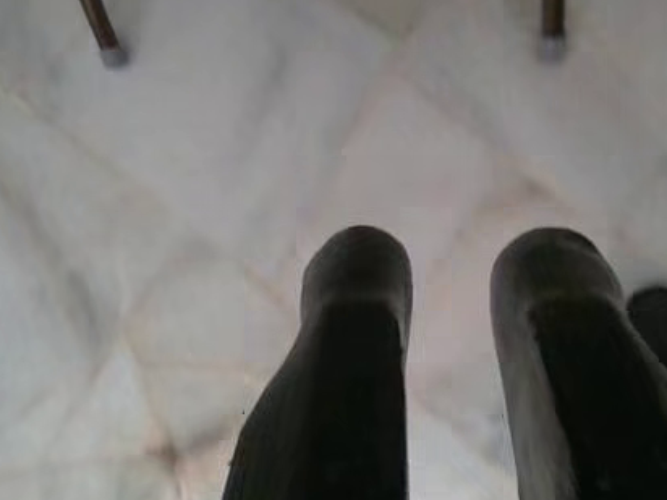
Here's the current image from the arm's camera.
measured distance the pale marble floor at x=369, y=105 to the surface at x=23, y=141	36.4 centimeters.
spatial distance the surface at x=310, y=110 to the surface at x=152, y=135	16.1 centimeters.
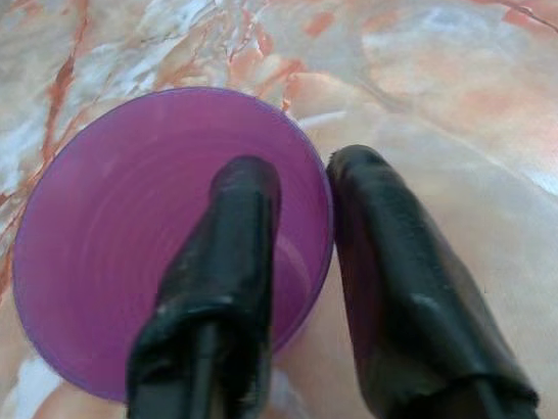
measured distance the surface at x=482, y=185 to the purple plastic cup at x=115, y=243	14.0 centimeters.
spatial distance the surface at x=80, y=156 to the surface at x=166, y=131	2.6 centimeters.
